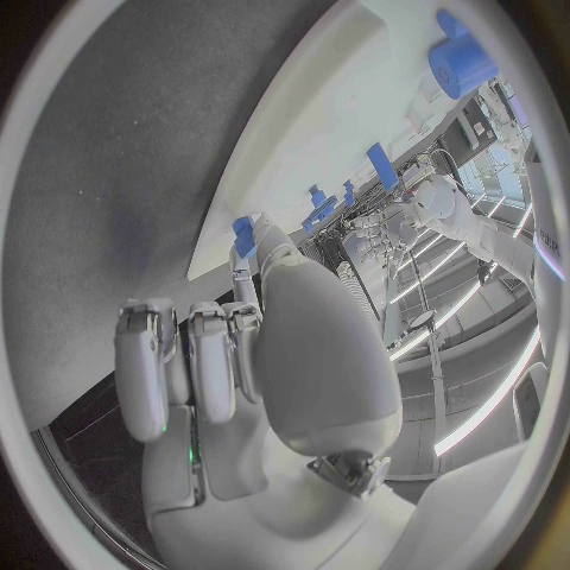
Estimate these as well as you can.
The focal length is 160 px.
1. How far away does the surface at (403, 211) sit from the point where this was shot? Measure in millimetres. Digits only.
307
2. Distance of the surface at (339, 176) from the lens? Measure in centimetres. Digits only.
14.2
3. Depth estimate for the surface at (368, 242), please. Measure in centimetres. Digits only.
36.1
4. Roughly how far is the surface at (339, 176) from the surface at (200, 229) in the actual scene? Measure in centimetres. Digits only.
13.8
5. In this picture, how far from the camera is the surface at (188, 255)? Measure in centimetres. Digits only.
13.8
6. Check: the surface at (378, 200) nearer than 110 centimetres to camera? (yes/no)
yes
